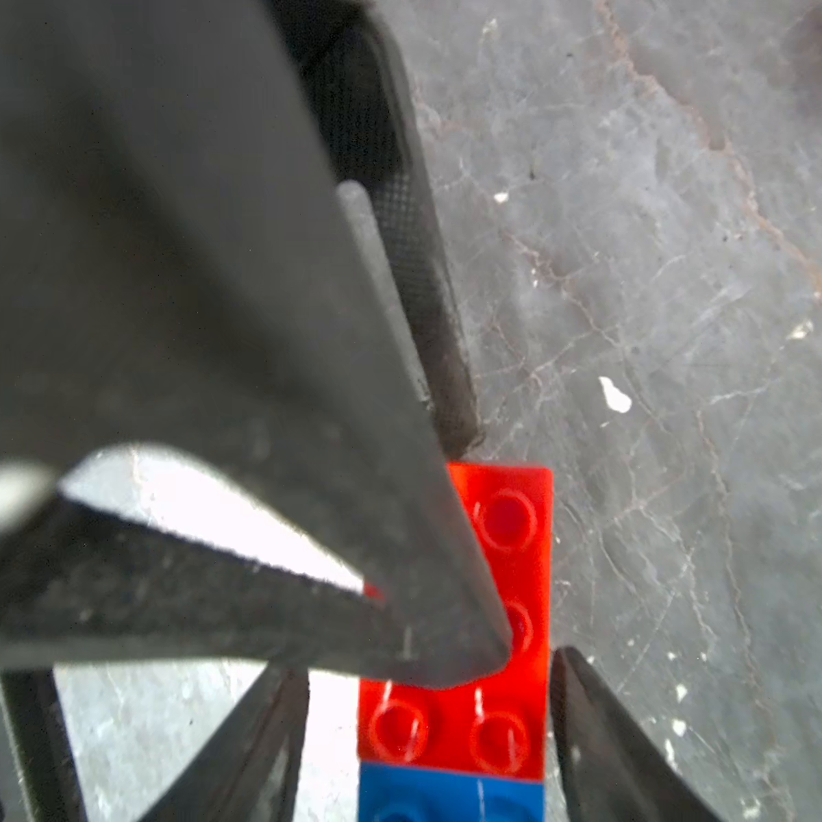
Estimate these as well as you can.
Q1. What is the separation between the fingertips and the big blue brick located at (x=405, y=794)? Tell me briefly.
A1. About 2 cm.

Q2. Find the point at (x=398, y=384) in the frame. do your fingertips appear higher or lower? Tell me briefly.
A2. The fingertips are lower in the frame.

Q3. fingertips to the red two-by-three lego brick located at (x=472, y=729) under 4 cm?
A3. Yes

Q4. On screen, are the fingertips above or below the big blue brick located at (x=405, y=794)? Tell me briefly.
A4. In the photo, the fingertips are above the big blue brick located at (x=405, y=794).

